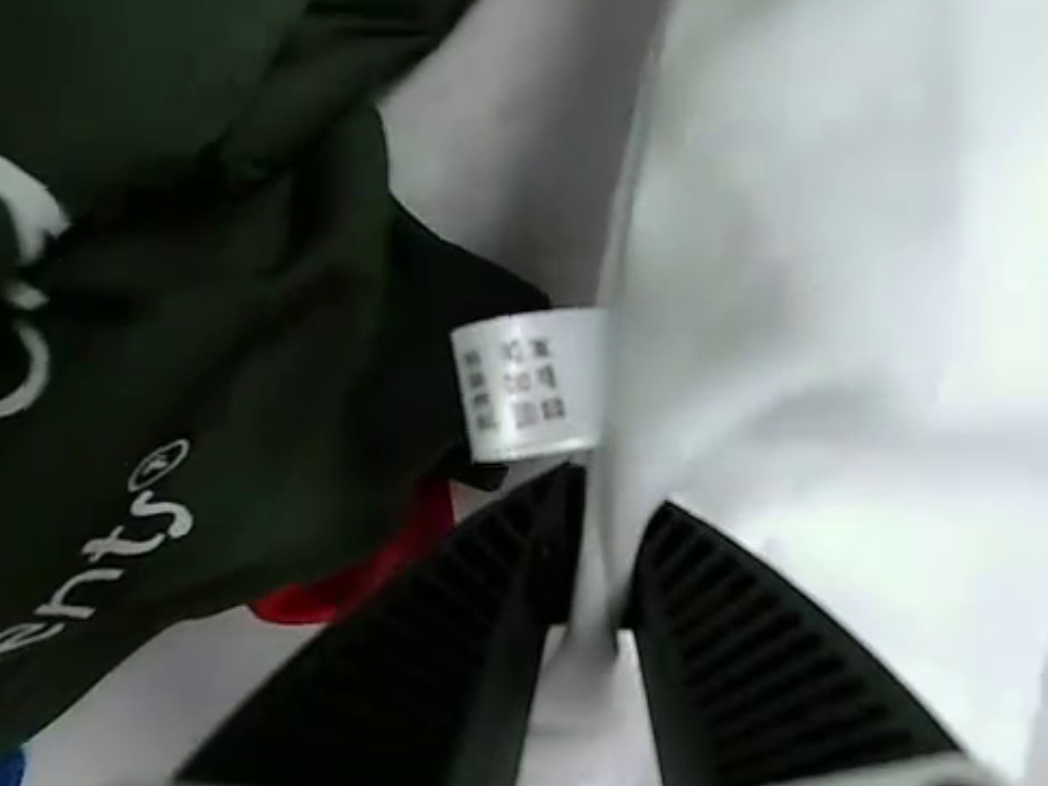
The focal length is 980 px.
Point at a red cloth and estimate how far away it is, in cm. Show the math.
Location: (297, 605)
Opposite edges: (279, 623), (451, 500)
Size in the image = sqrt((451 - 279)^2 + (623 - 500)^2) = 211 px
True size: about 3.9 cm
Depth = focal length * true size / size in the image = 980 * 3.9 / 211 = 18.1 cm
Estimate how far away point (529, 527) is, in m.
0.120
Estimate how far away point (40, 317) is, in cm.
14.9
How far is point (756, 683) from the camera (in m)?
0.095
